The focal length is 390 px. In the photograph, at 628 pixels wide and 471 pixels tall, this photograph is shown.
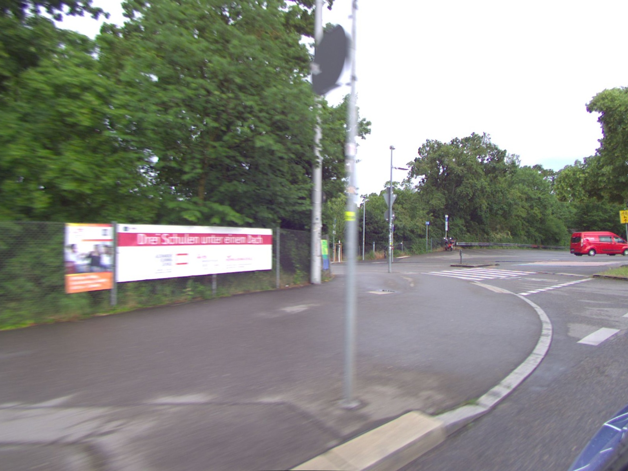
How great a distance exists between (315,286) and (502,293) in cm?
496

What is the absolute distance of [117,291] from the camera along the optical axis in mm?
6946

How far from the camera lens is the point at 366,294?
31.3 ft

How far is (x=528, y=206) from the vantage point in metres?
59.5

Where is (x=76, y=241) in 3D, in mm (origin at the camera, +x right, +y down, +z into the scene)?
(-3934, 94, 6350)

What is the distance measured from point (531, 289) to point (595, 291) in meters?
1.56

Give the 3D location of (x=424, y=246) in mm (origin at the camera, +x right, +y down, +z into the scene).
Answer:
(11153, 1061, 39868)

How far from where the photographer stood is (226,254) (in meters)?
8.83

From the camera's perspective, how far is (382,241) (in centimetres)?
3872

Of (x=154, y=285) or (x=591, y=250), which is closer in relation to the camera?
(x=154, y=285)

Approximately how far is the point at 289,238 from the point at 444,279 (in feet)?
18.6

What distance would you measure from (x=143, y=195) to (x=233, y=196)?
2.04 m

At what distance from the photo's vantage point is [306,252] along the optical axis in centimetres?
1268

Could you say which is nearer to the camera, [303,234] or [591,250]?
[303,234]

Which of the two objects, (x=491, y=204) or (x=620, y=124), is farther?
(x=491, y=204)

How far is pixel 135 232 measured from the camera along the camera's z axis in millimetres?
7105

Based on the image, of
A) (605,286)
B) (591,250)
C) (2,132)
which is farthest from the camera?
(591,250)

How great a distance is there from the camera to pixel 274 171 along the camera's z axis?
12.7 m

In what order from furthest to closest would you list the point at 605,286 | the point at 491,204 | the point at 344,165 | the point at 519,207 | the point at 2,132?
the point at 519,207 → the point at 491,204 → the point at 344,165 → the point at 605,286 → the point at 2,132

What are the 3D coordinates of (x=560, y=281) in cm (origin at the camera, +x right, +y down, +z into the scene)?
(861, 154, 1390)

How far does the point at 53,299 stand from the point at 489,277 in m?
14.7

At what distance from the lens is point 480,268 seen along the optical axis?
68.9 feet

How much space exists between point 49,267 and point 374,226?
33.9 m
